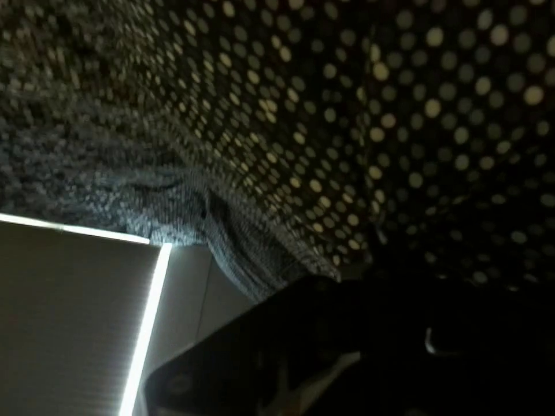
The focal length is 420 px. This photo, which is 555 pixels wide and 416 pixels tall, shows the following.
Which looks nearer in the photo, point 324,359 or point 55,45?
point 324,359

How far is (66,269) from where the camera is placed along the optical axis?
136.2cm

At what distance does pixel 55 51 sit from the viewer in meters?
0.527

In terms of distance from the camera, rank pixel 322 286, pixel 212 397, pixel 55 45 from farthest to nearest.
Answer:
pixel 55 45, pixel 322 286, pixel 212 397

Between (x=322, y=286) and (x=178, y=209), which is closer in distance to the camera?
(x=322, y=286)

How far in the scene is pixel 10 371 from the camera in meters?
1.258

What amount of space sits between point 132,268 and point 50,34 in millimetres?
981

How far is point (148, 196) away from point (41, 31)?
47.7 centimetres

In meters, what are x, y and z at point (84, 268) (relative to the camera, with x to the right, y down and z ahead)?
(-0.597, 0.188, 1.367)

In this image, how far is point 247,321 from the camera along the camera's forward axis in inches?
4.08

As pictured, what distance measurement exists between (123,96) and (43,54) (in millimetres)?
99

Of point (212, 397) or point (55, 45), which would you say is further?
point (55, 45)

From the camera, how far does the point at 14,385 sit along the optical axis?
1247 mm

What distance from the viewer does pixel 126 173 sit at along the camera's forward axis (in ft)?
2.739

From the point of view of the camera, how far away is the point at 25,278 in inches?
52.85

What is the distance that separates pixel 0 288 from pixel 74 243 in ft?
0.761

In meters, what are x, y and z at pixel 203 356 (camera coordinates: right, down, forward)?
(-0.016, 0.032, 0.093)

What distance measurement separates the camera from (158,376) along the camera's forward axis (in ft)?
0.288

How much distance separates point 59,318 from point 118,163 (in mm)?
746

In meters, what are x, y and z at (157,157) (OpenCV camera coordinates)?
(-0.204, -0.087, 0.742)

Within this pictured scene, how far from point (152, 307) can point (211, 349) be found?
1.339 m

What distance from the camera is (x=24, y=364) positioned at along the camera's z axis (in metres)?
1.266

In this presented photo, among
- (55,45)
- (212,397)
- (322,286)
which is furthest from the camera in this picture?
(55,45)
